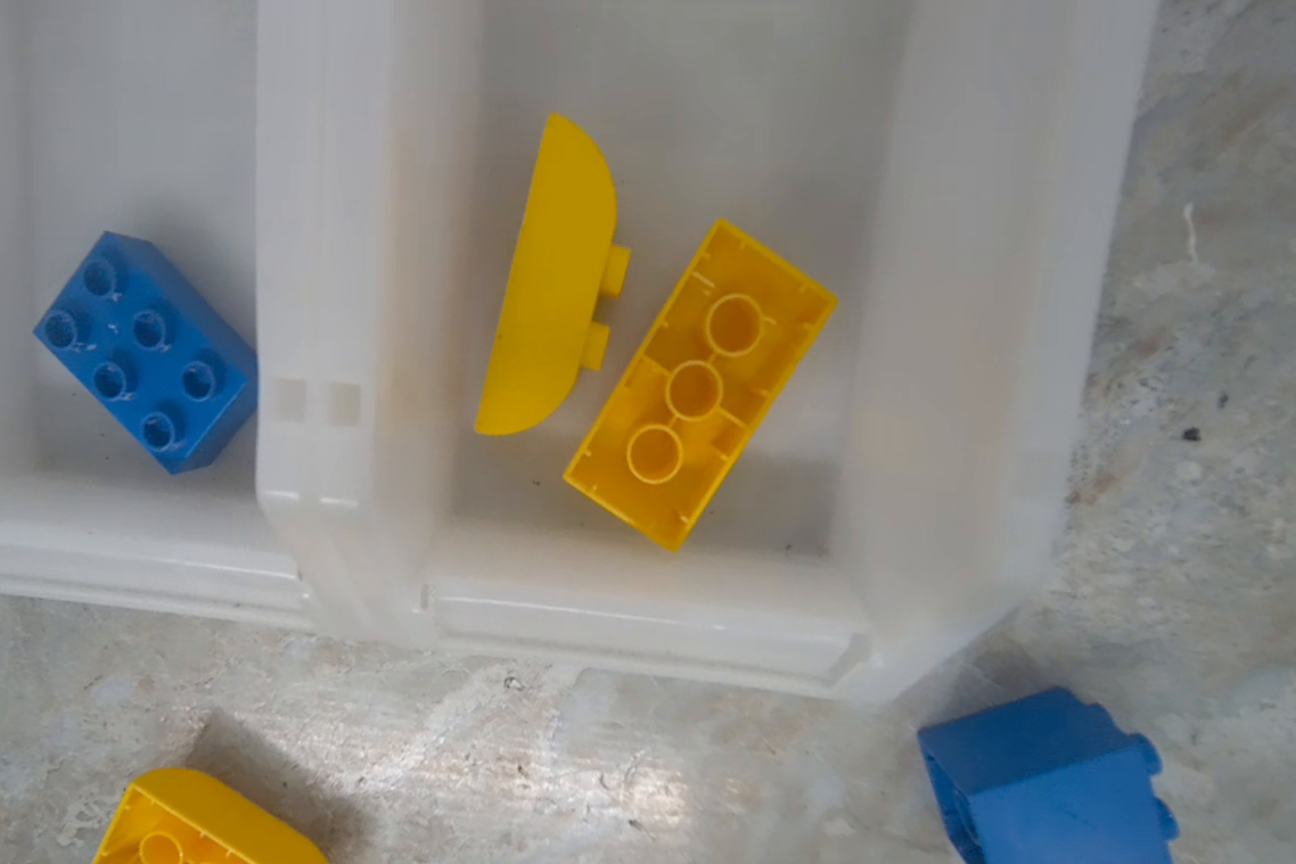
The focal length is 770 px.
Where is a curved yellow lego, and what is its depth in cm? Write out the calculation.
Position in the image: (565, 270)
Edges: (509, 271), (613, 296)
Apparent size = sqrt((613 - 509)^2 + (296 - 271)^2) = 107 px
Actual size: about 2.3 cm
Distance = focal length * actual size / apparent size = 770 * 2.3 / 107 = 16.6 cm
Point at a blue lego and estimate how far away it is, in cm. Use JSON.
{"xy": [1059, 824], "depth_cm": 17.7}
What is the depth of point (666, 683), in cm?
21.5
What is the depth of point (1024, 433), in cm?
11.8
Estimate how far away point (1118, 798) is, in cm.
17.5
